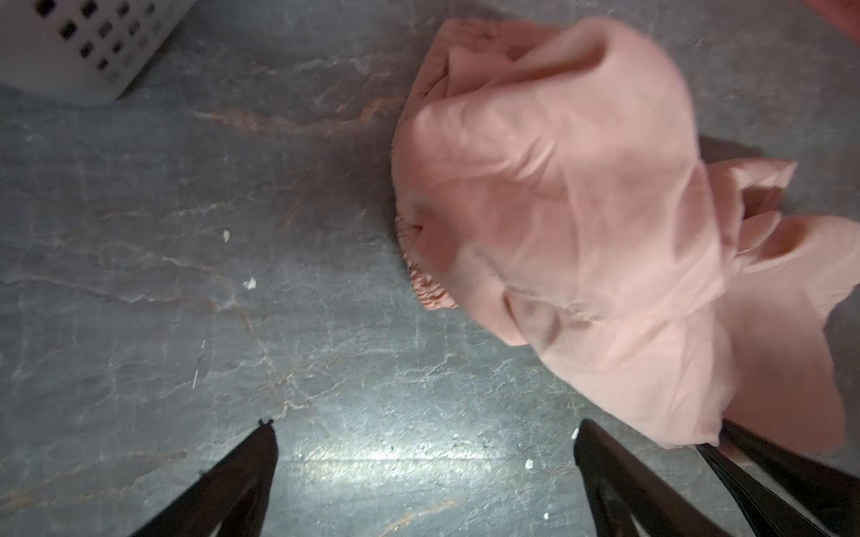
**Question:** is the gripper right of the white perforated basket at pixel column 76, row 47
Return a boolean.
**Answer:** True

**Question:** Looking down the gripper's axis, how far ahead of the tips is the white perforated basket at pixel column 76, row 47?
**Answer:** About 85mm

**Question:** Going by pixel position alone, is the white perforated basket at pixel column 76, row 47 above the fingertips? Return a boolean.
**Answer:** True

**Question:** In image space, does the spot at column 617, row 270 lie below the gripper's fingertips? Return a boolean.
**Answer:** False

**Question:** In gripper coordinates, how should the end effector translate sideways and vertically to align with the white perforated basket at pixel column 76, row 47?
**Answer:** Left: 138mm and up: 107mm

